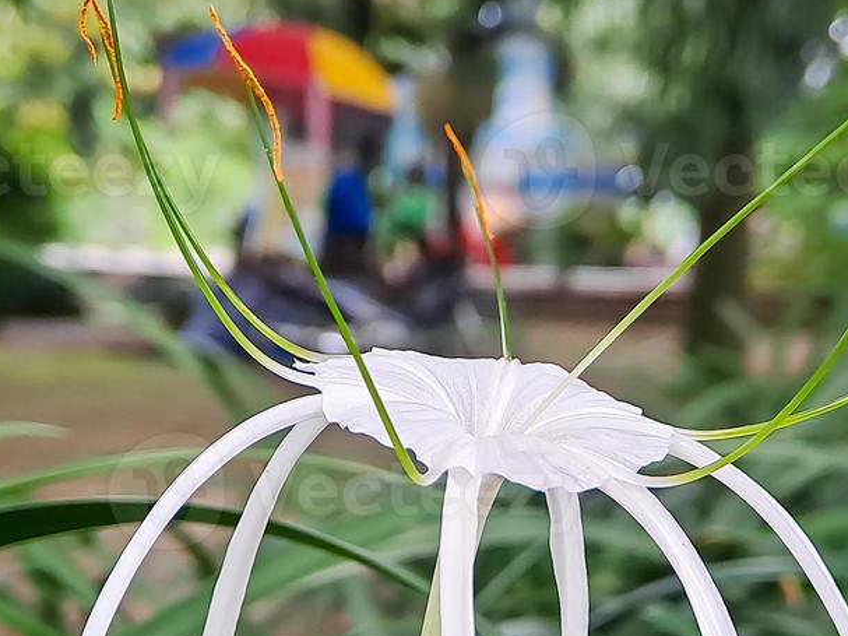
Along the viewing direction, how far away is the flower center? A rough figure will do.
~318 mm

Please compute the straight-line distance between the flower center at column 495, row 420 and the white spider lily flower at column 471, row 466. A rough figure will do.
~19 mm

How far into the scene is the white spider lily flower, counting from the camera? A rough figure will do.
~301 mm

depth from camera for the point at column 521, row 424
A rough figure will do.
~318 mm

